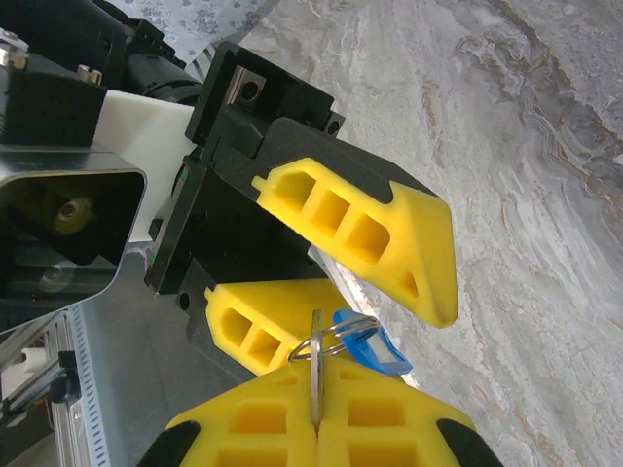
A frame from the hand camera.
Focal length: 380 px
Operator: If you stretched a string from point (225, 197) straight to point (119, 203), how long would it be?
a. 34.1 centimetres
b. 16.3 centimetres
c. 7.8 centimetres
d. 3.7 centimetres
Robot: d
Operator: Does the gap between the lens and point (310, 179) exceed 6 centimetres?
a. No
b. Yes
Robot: b
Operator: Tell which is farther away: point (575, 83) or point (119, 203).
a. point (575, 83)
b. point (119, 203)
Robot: a
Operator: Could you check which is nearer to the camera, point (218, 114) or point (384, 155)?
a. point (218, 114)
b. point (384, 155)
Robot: a
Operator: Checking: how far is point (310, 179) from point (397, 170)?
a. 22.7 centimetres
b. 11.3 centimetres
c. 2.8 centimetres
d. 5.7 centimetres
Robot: c
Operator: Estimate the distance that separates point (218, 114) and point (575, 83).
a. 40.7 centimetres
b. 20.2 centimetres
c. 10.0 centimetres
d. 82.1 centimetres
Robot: a
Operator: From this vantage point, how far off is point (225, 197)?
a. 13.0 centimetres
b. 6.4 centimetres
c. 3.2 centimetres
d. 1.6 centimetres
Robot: a
